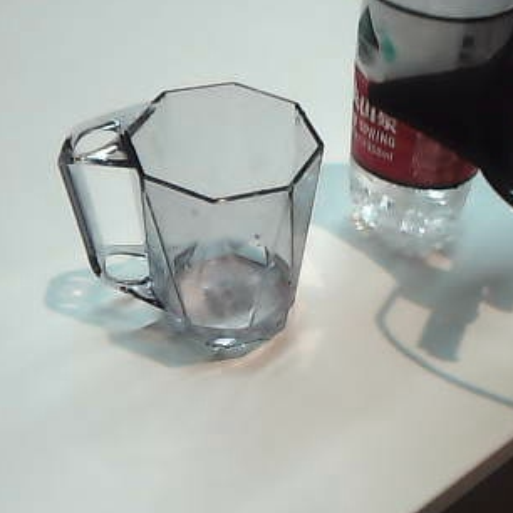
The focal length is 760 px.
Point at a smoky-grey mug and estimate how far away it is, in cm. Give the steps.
Location: (218, 212)
Opposite edges: (63, 185), (308, 236)
Apparent size = √((308 - 63)² + (236 - 185)²) = 250 px
True size ≈ 10.6 cm
Distance = focal length · true size / apparent size = 760 · 10.6 / 250 = 32.2 cm
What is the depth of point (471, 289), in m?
0.41
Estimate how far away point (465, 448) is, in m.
0.34
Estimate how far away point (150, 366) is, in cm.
35.7
